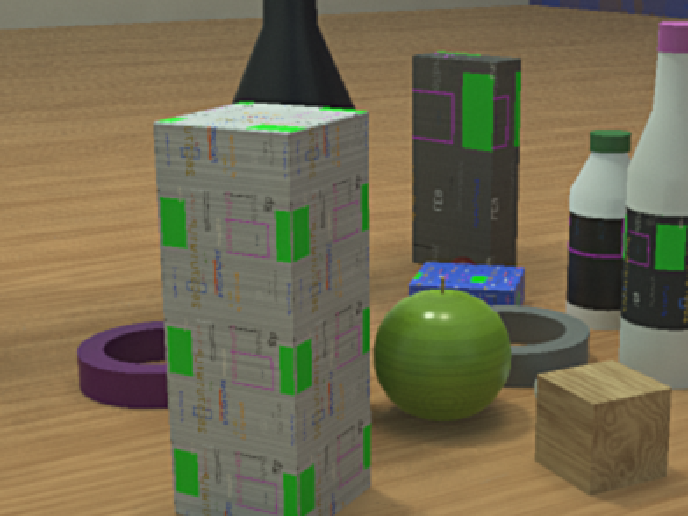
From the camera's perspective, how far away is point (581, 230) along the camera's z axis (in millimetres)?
937

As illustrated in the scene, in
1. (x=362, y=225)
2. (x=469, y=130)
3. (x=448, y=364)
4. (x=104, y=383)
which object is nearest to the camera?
(x=362, y=225)

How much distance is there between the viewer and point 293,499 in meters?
0.62

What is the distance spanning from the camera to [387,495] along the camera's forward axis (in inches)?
26.70

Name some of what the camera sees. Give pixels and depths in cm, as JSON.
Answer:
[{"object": "box", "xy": [465, 158], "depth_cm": 107.6}, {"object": "cube", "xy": [602, 425], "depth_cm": 66.6}, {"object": "bottle", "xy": [673, 222], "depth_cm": 79.8}]

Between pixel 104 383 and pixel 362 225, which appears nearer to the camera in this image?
pixel 362 225

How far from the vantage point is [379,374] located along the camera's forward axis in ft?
2.51

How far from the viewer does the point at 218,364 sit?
0.62 meters

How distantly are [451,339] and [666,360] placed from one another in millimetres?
168

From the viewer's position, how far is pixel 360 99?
86.31 inches

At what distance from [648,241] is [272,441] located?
31.2 cm

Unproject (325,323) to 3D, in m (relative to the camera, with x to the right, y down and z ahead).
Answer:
(-0.009, 0.032, 0.624)

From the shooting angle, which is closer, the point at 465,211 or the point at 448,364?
the point at 448,364

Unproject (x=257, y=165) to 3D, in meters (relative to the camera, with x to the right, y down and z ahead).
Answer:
(-0.040, -0.042, 0.586)

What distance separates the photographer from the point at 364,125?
0.64 m

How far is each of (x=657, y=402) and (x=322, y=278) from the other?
0.20 meters

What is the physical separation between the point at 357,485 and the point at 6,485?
19.2 centimetres

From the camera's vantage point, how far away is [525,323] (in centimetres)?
91.2
